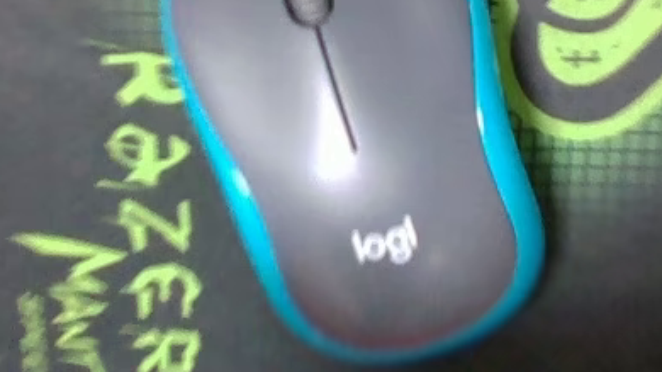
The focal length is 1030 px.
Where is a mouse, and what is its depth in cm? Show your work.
Position in the image: (330, 33)
Edges: (211, 162), (497, 66)
Apparent size = sqrt((497 - 211)**2 + (162 - 66)**2) = 302 px
Physical size ~ 5.4 cm
Distance from the camera = focal length * physical size / apparent size = 1030 * 5.4 / 302 = 18.4 cm
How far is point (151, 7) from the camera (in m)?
0.20
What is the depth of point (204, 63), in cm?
18.1
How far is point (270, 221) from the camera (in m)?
0.18
